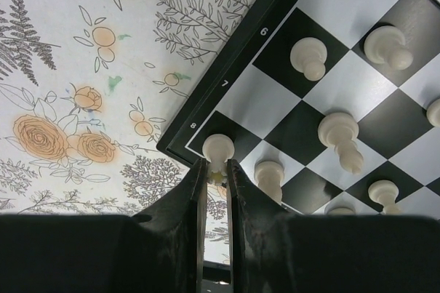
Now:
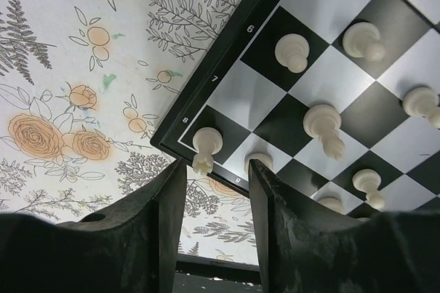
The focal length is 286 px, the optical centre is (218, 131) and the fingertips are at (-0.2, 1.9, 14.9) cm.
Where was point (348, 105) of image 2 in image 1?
[366, 113]
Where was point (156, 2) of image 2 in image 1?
[164, 2]
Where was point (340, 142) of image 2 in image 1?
[359, 155]
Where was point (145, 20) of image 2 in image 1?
[152, 21]
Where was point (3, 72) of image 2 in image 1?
[7, 72]
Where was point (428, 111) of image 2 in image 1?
out of view
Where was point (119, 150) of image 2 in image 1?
[125, 153]
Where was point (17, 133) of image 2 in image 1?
[21, 134]
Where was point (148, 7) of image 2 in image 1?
[156, 7]
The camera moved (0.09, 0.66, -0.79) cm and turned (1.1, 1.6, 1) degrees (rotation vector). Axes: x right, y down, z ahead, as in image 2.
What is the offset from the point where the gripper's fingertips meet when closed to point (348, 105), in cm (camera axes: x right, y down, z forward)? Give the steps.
Match in image 1: (366, 113)
Lens distortion: small
With the camera's turn undone = (366, 113) rotated by (-1.1, -1.6, -1) degrees = (356, 116)
Parallax in y = 116 - 105 = 11 px
Pixels from centre = 116 - 131 = -15 px
Depth = (focal length * move down - pixels from centre * move ahead) / parallax = (286 * 0.66 - (-15) * (-0.79)) / 11 = (188.76 - 11.85) / 11 = 176.91 / 11 = 16.1 cm
Right of the camera = (x - centre x) * depth / focal length = (348 - 218) * 16.1 / 286 = 7.3 cm
Down from the camera = (y - centre y) * depth / focal length = (105 - 131) * 16.1 / 286 = -1.5 cm
Offset = (right, down, depth) - fingertips = (7.3, -1.5, 16.1) - (-0.2, 1.9, 14.9) = (7.5, -3.4, 1.2) cm
If I closed now, would that point be between the fingertips? no
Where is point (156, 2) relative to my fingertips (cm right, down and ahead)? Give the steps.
Match in image 1: (164, 2)
Lens distortion: small
With the camera's turn undone = (164, 2) rotated by (-1.1, -1.6, -1) degrees = (154, 9)
Parallax in y = 9 - 2 = 7 px, too small to triangulate
Estimated depth: about 14.9 cm
Right of the camera = (x - centre x) * depth / focal length = (156 - 218) * 14.9 / 286 = -3.2 cm
Down from the camera = (y - centre y) * depth / focal length = (2 - 131) * 14.9 / 286 = -6.7 cm
Offset = (right, down, depth) - fingertips = (-3.2, -6.7, 14.9) - (-0.2, 1.9, 14.9) = (-3.0, -8.6, 0.0) cm
If I closed now, would that point be between the fingertips? no
